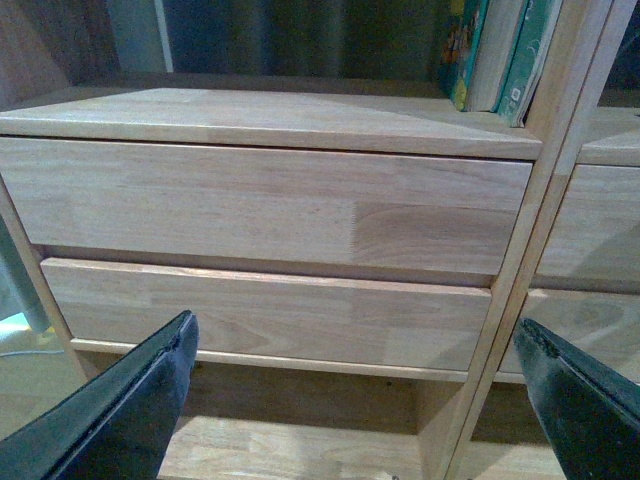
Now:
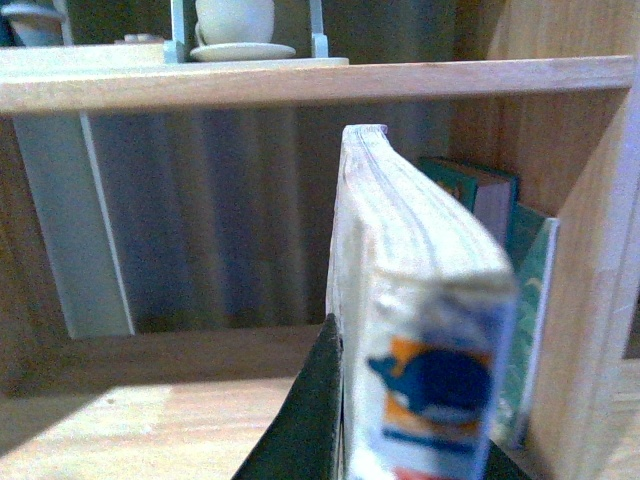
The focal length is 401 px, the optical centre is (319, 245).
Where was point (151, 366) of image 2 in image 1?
[192, 83]
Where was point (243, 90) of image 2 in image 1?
out of view
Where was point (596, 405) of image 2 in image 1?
[601, 34]
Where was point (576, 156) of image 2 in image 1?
out of view
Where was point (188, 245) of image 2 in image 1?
out of view
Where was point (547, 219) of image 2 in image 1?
out of view
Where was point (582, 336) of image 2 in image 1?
out of view
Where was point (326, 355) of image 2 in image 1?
on the gripper
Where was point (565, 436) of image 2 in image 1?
[563, 75]
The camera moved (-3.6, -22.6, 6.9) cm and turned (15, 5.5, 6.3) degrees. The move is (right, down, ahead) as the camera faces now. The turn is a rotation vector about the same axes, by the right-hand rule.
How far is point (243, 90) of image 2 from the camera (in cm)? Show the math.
In image 1: out of view, so can't triangulate
Depth ~ 22.7 cm
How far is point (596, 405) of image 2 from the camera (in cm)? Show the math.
In image 1: (601, 34)
Lens distortion: small
With the camera's turn undone = (601, 34) rotated by (-15, -5.5, -6.3) degrees = (508, 139)
Disparity in y = 139 - 405 = -266 px
Pixels from centre = 139 - 245 = -106 px
Depth = (focal length * move down - pixels from centre * move ahead) / disparity = (401 * (-22.6) - (-106) * 6.9) / (-266) = (-9062.6 - (-731.4)) / (-266) = -8331.2 / (-266) = 31.3 cm
